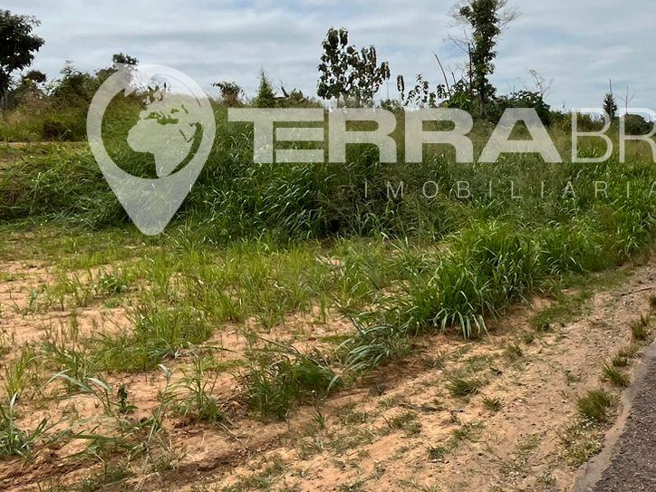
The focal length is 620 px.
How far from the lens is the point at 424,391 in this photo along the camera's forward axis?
3.73 m

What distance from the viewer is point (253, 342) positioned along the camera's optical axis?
14.7 feet

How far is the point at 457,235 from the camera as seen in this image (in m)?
6.60

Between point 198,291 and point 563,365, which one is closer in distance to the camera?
point 563,365

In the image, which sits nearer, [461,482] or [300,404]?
[461,482]

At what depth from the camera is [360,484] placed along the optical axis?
9.17 ft

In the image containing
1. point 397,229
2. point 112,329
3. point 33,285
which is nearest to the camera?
point 112,329

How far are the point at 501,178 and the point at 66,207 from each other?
6697 mm

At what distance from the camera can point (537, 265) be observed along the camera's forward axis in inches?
233

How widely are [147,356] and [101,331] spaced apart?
73cm

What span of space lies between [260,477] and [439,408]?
1.04m

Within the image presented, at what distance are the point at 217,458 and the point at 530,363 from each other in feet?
6.57

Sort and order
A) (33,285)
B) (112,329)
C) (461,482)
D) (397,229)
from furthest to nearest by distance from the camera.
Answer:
(397,229) → (33,285) → (112,329) → (461,482)

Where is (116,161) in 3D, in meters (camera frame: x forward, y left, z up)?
(11.00, 3.34, 1.47)

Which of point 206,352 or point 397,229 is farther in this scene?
point 397,229

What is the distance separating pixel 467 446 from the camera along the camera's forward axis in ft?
9.91

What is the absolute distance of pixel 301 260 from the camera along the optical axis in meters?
6.50

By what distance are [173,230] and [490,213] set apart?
438 centimetres

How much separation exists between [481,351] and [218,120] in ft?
24.9

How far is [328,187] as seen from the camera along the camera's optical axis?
901 cm

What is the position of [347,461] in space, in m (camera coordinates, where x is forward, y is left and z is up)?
(3.00, -0.12, -0.94)

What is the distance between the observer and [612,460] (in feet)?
8.72

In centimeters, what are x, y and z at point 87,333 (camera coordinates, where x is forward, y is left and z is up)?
(485, 158, -55)
